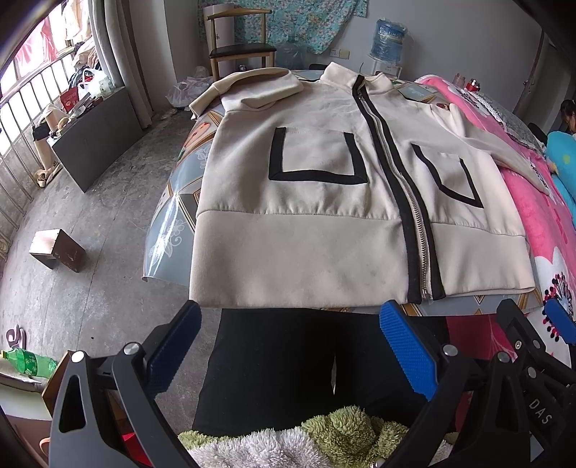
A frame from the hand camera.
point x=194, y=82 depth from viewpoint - 46.1 inches
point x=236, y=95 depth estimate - 14.4 inches
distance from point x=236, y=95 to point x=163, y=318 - 26.5 inches
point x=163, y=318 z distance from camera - 24.2 inches
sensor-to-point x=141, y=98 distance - 39.0 inches
